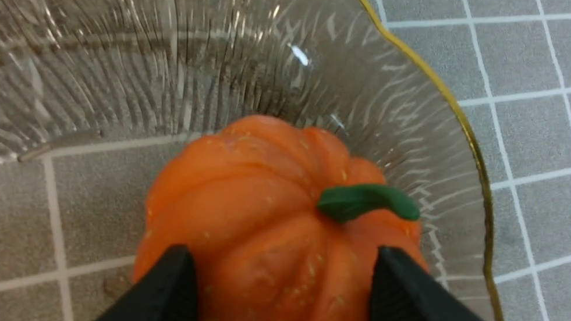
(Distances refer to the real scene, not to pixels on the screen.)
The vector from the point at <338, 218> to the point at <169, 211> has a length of 3.9 centimetres.
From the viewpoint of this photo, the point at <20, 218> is 16.9 centimetres away.
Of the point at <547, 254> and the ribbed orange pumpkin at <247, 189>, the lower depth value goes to the ribbed orange pumpkin at <247, 189>.
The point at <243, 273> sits 10.8 centimetres from the camera.
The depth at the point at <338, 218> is 12.5 centimetres.
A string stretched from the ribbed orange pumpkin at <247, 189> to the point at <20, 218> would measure 9.4 centimetres.
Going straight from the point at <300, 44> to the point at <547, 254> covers 16.3 centimetres.
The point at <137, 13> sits 18.7 centimetres from the camera.
